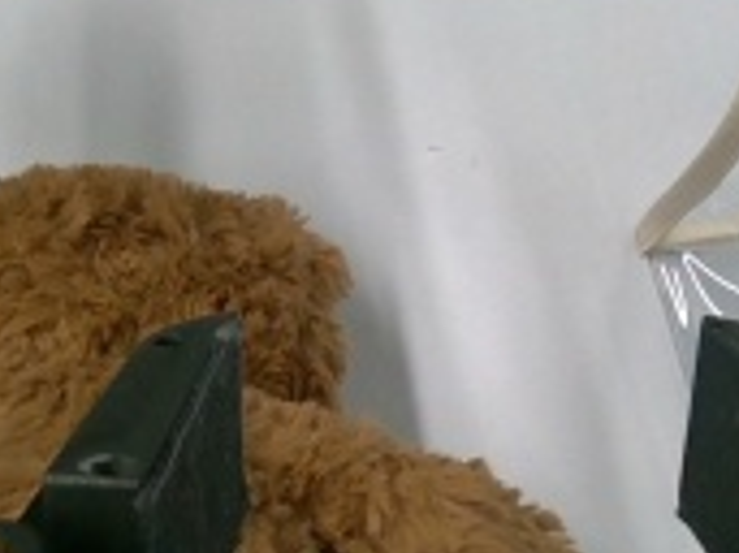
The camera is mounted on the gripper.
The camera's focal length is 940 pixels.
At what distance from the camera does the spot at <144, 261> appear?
23.6 cm
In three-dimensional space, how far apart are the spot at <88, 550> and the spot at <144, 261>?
17.3 cm
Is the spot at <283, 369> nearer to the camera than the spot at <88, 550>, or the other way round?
the spot at <88, 550>
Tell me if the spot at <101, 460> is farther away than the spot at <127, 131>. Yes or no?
no
